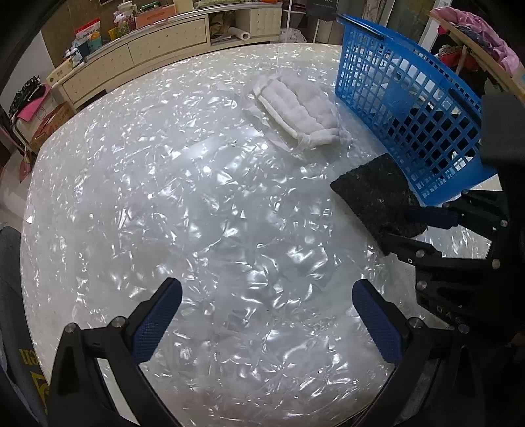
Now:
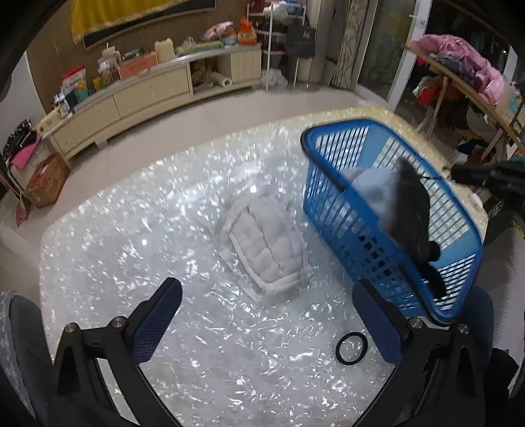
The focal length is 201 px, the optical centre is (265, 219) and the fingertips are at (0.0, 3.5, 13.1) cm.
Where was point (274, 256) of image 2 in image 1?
[309, 112]
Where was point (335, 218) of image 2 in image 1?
[372, 82]
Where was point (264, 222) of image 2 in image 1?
[297, 86]
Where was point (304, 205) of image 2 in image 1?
[335, 90]
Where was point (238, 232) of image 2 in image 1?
[268, 93]
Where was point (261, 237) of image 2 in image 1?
[294, 97]
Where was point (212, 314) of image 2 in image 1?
[230, 168]
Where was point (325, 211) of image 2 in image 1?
[361, 84]
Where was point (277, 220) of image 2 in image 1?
[311, 86]
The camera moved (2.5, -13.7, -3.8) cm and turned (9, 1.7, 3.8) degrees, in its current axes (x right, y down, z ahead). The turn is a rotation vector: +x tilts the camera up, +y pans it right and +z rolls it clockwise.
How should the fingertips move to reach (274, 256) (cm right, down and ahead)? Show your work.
In image 1: (309, 112)
Lens distortion: too large to triangulate
Depth by eye ≈ 25.2 cm
Right of the camera = (x − centre x) × depth / focal length = (274 − 265) × 25.2 / 201 = 1.1 cm
Down from the camera = (y − centre y) × depth / focal length = (256 − 219) × 25.2 / 201 = 4.6 cm
Offset = (right, down, depth) − fingertips = (1.1, 4.6, 25.2) − (0.0, 3.5, 13.1) = (1.1, 1.1, 12.1) cm
Between the fingers? no
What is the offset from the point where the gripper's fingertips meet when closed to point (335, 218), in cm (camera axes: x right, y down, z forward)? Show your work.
In image 1: (372, 82)
Lens distortion: too large to triangulate
Depth by eye ≈ 22.5 cm
Right of the camera ≈ 8.1 cm
Down from the camera ≈ -0.2 cm
Offset = (right, down, depth) − fingertips = (8.1, -0.2, 22.5) − (0.0, 3.5, 13.1) = (8.1, -3.7, 9.4) cm
Between the fingers? no
